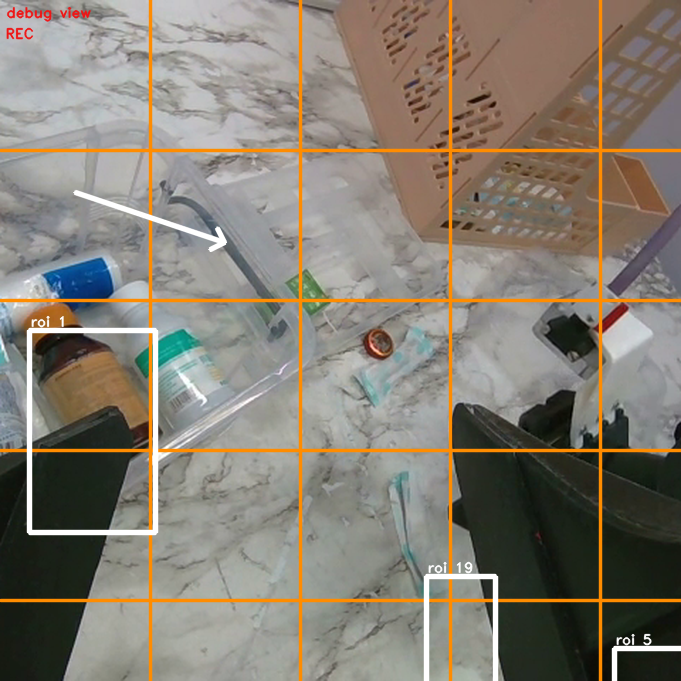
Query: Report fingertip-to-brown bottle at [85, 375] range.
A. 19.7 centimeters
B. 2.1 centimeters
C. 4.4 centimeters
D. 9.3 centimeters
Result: A
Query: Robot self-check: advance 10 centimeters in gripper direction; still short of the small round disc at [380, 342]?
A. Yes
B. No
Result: A
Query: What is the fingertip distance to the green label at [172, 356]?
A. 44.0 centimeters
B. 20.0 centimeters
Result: B
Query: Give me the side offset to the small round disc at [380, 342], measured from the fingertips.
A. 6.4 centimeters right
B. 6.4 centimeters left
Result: A
